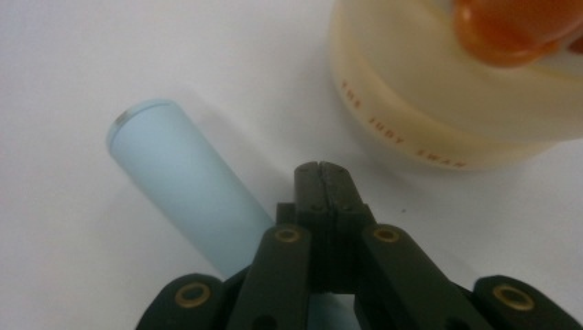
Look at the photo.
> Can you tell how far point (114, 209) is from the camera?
around 123 millimetres
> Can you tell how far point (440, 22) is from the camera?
around 68 millimetres
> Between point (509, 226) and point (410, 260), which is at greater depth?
point (509, 226)
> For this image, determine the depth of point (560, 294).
around 114 millimetres
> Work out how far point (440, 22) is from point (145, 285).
around 130 millimetres
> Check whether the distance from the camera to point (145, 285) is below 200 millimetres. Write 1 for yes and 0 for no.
1
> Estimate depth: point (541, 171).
around 125 millimetres
